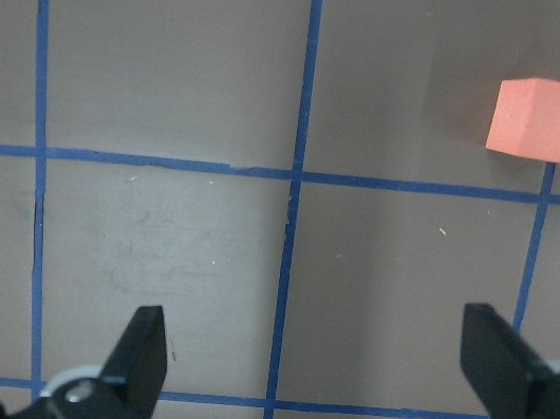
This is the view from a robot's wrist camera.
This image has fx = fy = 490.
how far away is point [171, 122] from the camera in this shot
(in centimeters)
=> Point [171, 122] sits about 45.2 cm away.
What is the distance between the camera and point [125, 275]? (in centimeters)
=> 48.3 cm or so.
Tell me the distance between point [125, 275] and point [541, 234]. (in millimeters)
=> Straight line: 409 mm.
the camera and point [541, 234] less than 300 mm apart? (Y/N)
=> N.
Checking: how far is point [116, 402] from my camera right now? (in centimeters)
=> About 9.7 cm.
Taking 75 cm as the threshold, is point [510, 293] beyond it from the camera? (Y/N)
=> N.
